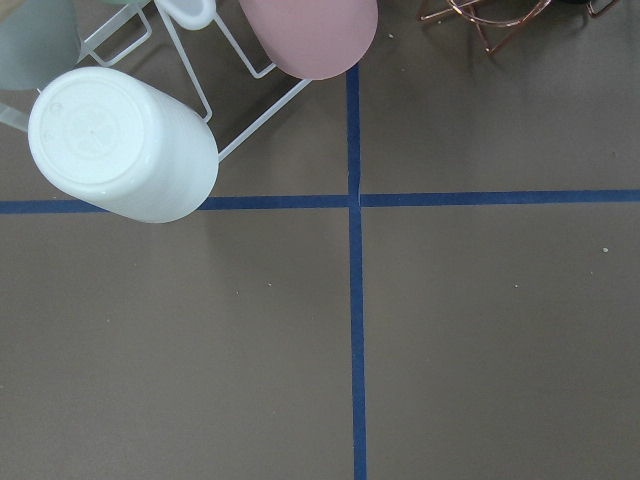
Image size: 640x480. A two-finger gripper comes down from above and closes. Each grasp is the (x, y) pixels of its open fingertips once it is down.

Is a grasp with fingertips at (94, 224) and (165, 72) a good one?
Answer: Yes

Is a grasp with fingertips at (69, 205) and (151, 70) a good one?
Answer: Yes

